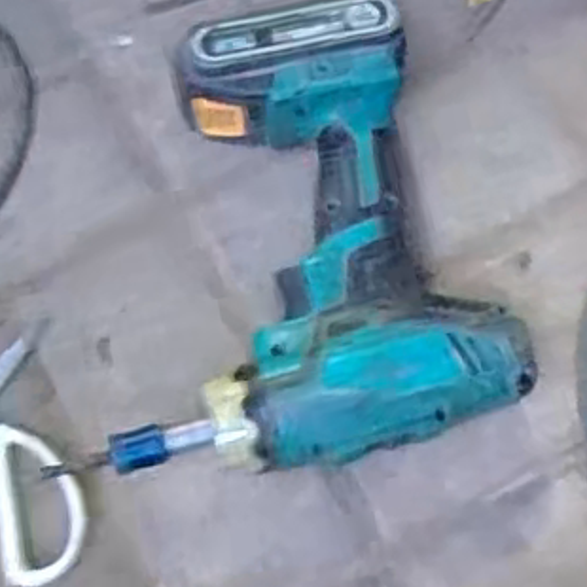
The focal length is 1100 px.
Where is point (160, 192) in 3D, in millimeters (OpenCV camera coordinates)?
(-67, -51, 546)

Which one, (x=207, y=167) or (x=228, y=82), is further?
(x=207, y=167)

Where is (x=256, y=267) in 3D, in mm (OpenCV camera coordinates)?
(-19, -13, 541)

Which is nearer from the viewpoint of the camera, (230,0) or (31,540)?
(31,540)

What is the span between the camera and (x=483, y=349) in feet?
1.550

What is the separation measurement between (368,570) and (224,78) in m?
0.230

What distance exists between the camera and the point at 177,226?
1.775 ft

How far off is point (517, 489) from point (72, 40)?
324 mm

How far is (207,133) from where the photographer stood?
54.3 centimetres

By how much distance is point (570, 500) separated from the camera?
49.8 cm

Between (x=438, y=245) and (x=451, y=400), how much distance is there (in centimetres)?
9.9

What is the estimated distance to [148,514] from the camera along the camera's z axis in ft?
1.607

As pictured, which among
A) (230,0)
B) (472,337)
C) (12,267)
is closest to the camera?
(472,337)

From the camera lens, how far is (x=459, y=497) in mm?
498

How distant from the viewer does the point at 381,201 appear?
507 mm

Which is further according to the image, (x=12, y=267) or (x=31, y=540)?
(x=12, y=267)

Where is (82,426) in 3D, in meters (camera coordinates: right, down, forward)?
(-0.100, 0.063, 0.515)

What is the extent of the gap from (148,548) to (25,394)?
97 millimetres

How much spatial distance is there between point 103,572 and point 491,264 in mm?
233

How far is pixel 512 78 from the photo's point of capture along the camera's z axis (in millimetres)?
577

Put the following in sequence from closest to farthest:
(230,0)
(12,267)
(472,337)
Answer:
(472,337) < (12,267) < (230,0)

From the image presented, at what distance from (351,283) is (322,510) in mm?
102

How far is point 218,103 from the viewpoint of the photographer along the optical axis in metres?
0.517
